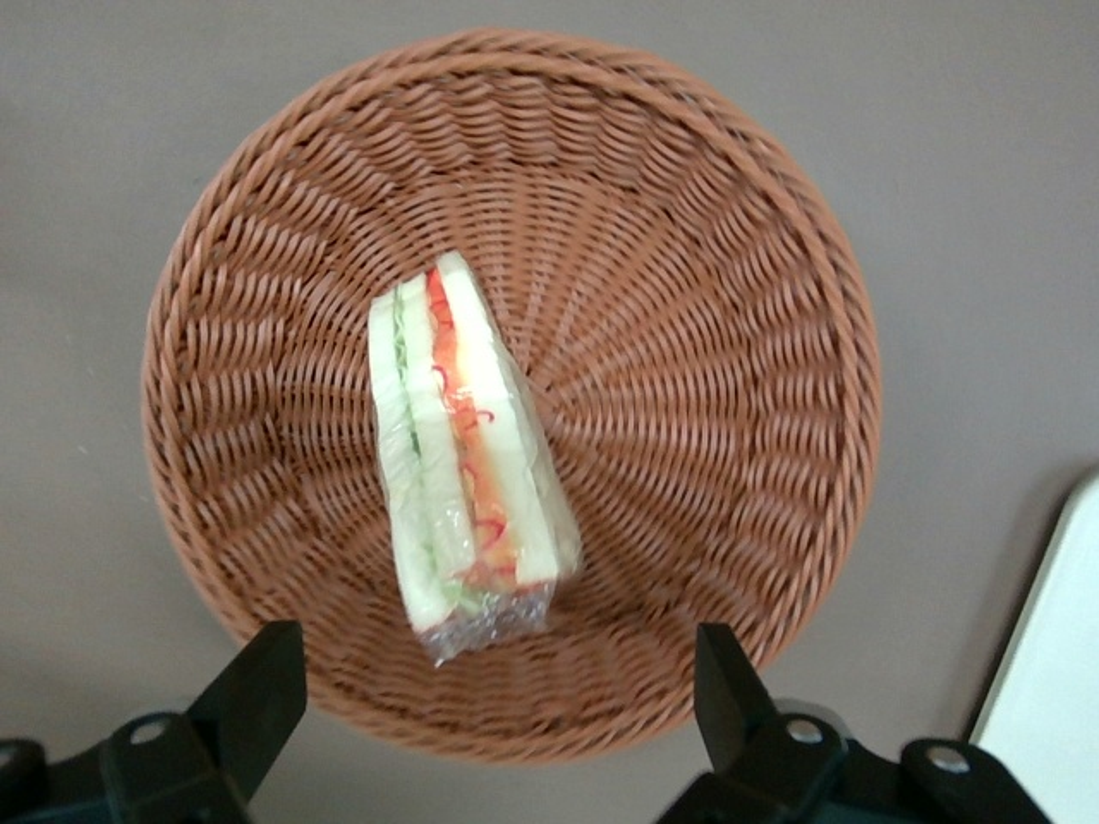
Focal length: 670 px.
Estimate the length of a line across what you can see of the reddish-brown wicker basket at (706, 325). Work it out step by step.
Actual span: about 28.9 cm
Opposite edges: (227, 164), (799, 626)
Span in the image = sqrt((799 - 227)^2 + (626 - 164)^2) = 735 px
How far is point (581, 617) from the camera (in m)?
0.319
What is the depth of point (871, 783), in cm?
9.9
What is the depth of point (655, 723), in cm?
28.0
